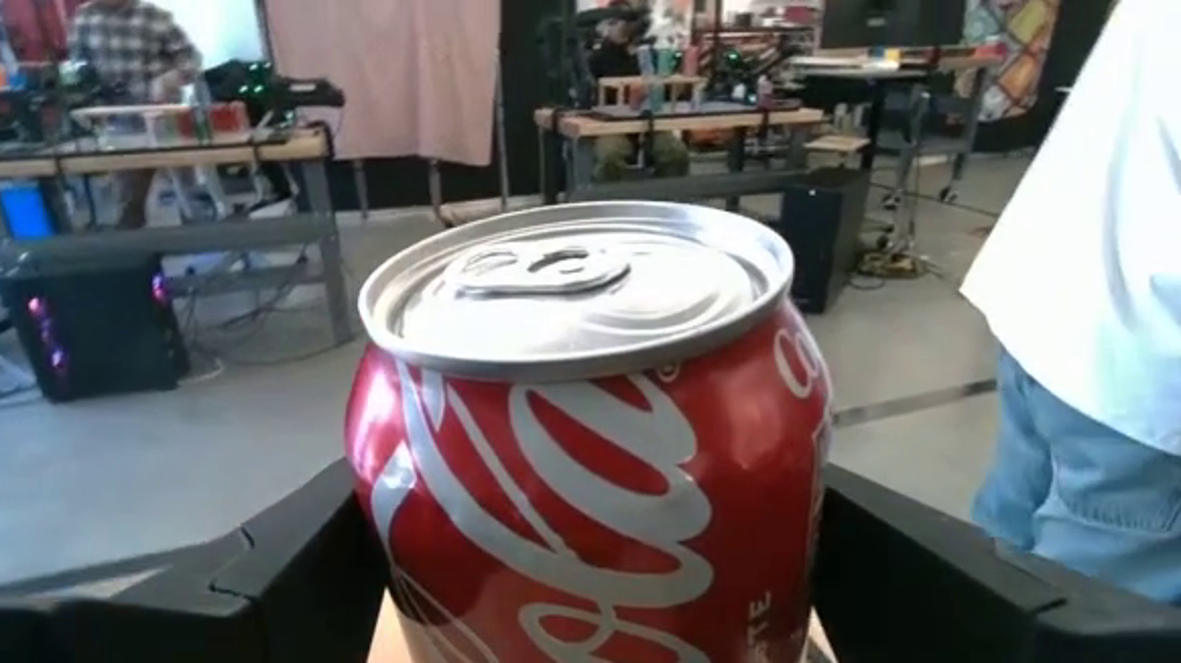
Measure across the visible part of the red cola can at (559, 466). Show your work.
True size ≈ 5.6 cm
Opposite edges: (352, 466), (824, 466)
Size in pixels = 824 - 352 = 472 px
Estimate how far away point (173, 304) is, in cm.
268.8
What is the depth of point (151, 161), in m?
2.449
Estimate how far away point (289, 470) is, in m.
1.998
